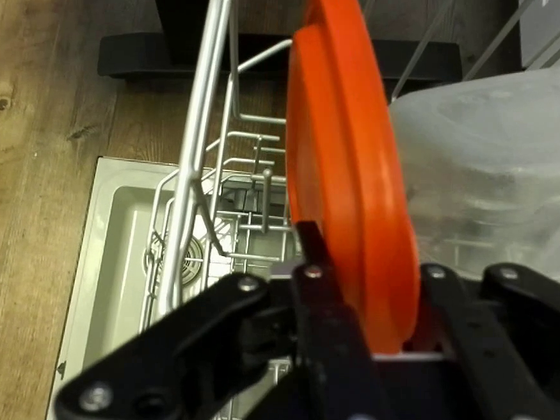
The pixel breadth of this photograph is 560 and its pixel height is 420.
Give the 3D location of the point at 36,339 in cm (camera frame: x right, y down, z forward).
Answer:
(-41.8, 22.2, 78.2)

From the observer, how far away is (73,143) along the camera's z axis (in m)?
0.876

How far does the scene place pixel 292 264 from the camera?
0.453ft

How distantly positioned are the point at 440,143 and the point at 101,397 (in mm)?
186

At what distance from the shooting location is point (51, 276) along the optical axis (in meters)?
0.810

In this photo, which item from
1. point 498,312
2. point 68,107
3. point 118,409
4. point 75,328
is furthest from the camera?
point 68,107

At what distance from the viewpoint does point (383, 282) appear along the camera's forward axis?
0.131m

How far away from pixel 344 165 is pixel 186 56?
74.8 centimetres

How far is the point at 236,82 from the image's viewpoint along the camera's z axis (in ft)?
0.946

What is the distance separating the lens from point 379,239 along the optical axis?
12.7cm

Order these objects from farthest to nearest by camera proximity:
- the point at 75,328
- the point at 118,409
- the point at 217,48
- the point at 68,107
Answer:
the point at 68,107 > the point at 75,328 > the point at 217,48 > the point at 118,409

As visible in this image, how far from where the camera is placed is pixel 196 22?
0.724m

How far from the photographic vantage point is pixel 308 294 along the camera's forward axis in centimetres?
11.2

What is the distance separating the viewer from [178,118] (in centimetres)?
90.5

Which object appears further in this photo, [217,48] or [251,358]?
[217,48]

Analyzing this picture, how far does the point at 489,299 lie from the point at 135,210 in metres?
0.605

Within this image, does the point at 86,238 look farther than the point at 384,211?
Yes

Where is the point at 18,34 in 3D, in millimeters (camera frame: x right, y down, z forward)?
(-533, -359, 926)

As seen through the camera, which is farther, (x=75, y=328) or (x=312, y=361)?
(x=75, y=328)

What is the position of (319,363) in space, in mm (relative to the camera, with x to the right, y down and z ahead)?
(7, 28, 87)

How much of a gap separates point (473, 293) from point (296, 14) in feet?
3.088

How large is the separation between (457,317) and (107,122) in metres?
0.892

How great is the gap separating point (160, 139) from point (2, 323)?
1.404 feet
